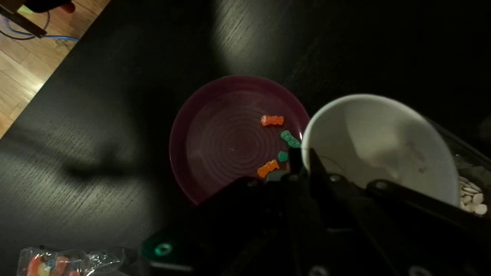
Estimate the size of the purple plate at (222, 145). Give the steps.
Actual size ~ 18.1 cm
Edges: (175, 176), (282, 87)
Size in pixels = sqrt((282 - 175)**2 + (176 - 87)**2) = 139 px
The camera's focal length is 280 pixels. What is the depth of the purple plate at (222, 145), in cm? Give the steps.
Depth = focal length * actual size / size in pixels = 280 * 18.1 / 139 = 36.5 cm
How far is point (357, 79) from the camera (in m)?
0.39
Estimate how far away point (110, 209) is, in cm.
36.2
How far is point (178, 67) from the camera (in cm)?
38.4
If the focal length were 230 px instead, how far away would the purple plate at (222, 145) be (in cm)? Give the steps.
Depth = focal length * actual size / size in pixels = 230 * 18.1 / 139 = 29.9 cm
